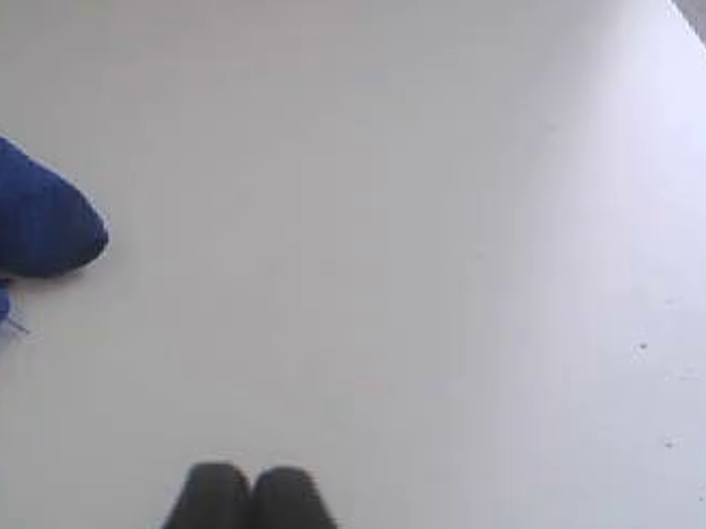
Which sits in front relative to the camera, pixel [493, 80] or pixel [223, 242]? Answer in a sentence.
In the comparison between pixel [493, 80] and pixel [223, 242], the closer to the camera is pixel [223, 242].

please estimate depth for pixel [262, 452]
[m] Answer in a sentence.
Pixel [262, 452] lies at roughly 0.328 m from the camera.

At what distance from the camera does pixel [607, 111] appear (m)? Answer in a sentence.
The camera is separated from pixel [607, 111] by 0.553 m.

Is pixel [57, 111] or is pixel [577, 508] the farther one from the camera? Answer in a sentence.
Measured from the camera, the farther of pixel [57, 111] and pixel [577, 508] is pixel [57, 111].

